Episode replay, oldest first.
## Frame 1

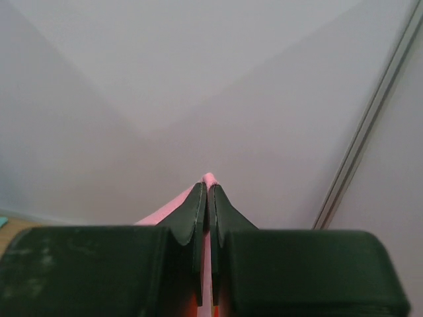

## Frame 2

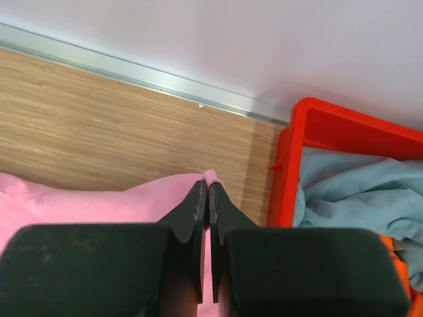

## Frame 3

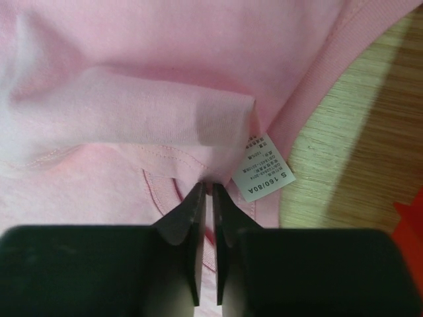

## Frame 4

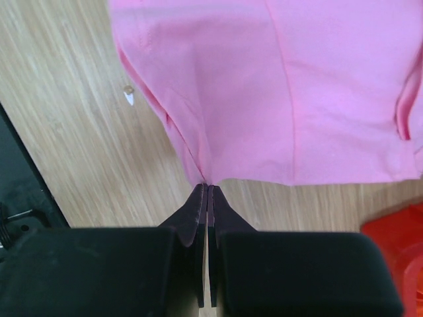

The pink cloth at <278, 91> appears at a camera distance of 232 mm.
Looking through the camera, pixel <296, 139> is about 247 mm away.
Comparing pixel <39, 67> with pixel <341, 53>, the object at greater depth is pixel <341, 53>.
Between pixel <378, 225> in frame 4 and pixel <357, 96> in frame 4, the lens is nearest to pixel <357, 96> in frame 4.
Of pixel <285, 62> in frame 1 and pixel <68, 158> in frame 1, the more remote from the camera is pixel <68, 158> in frame 1.
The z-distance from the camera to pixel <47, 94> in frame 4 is 202 mm.
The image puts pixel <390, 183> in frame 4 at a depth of 290 mm.
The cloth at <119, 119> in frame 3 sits 105 mm from the camera.
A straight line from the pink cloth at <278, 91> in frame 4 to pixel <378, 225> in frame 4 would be 195 mm long.
